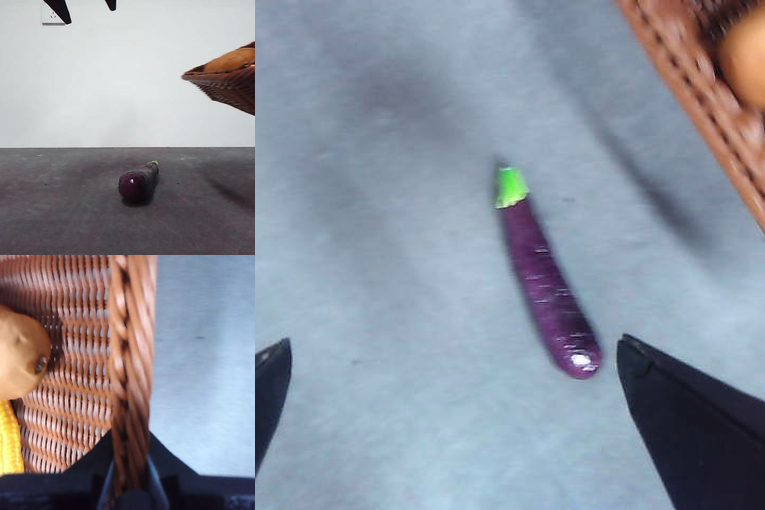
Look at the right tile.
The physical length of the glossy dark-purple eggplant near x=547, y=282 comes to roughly 17.8 centimeters.
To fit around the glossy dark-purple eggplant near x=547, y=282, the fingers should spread 3.2 centimeters.
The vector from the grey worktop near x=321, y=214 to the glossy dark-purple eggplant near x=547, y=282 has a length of 19.7 centimeters.
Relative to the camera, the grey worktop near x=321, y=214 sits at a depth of 40.9 centimeters.
